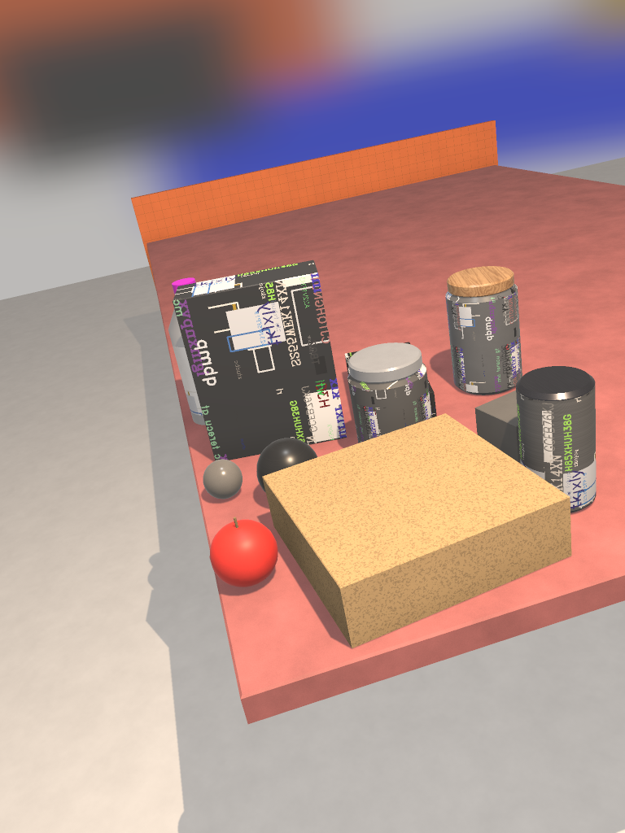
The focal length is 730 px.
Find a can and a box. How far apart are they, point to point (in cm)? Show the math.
Can: pixel (559, 429), depth ~ 62.1 cm
Box: pixel (414, 524), depth ~ 58.5 cm
Difference across the image ~ 14.9 cm
Depth difference = 62.1 - 58.5 = 3.6 cm
Straight-line distance = sqrt(difference across the image**2 + depth difference**2) = sqrt(14.9**2 + 3.6**2) = 15.3 cm
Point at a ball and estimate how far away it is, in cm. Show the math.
Pixel: (222, 479)
Opposite edges: (203, 479), (242, 479)
Span in the image = 242 - 203 = 39 px
Real span ~ 4.1 cm
Distance from the camera = focal length * real span / span in the image = 730 * 4.1 / 39 = 76.7 cm
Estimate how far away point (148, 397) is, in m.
2.85
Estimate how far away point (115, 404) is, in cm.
283.9
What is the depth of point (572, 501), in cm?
65.1
